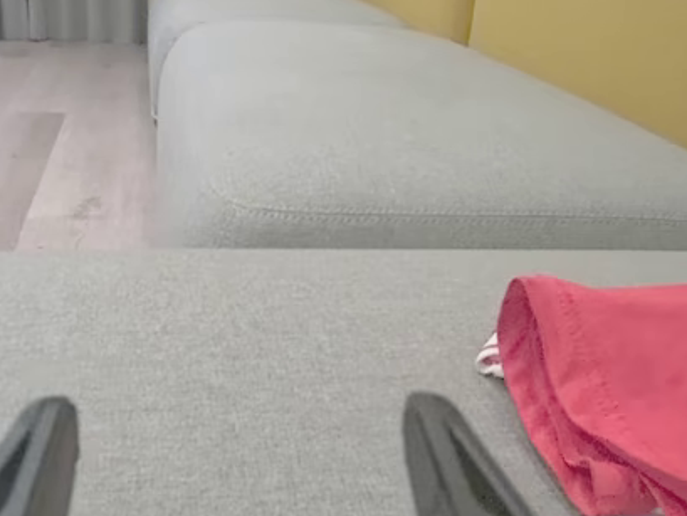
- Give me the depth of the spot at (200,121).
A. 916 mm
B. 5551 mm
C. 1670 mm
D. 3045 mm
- A. 916 mm
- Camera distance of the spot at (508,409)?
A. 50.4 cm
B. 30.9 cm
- B. 30.9 cm
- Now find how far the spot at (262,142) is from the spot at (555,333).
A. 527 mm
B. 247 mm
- A. 527 mm
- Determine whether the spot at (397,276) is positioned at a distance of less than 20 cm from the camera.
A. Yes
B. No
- B. No
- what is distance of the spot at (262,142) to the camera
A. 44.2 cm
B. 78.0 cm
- B. 78.0 cm
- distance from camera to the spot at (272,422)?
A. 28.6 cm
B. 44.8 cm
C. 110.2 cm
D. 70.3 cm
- A. 28.6 cm
